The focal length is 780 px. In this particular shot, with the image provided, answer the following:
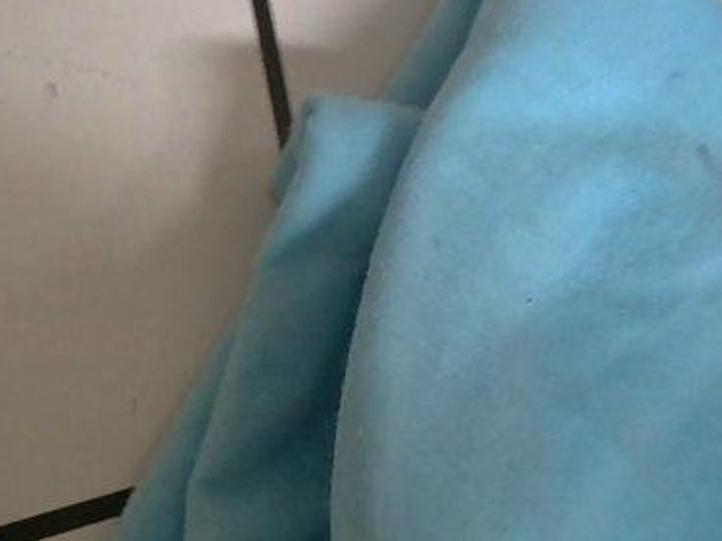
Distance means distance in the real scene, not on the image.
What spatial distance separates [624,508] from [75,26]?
0.13m

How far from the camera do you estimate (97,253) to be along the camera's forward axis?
0.13m

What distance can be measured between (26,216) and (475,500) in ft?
0.28

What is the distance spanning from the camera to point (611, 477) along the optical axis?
0.14 meters

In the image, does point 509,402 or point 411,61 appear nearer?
point 509,402

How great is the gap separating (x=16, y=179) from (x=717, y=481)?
0.14 metres

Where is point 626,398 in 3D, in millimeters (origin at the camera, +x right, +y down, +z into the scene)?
(51, 25, 149)

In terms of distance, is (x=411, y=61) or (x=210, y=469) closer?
(x=210, y=469)

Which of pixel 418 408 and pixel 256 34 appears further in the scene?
pixel 256 34

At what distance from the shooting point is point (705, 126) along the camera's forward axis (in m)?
0.17

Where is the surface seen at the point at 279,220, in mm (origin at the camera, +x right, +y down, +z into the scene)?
(-13, -8, 128)

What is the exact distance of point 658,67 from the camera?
162 mm

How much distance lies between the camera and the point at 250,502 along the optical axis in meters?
0.12

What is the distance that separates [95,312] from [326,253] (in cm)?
3.9

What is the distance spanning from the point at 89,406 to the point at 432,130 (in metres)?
0.07

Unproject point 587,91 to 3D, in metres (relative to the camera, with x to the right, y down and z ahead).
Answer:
(0.043, -0.034, 0.151)

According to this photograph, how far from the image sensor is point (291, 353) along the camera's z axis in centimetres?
12.5

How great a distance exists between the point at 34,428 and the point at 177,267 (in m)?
0.04

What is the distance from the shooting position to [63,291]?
0.12m

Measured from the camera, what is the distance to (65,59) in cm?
12.7

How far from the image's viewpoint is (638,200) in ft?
0.51
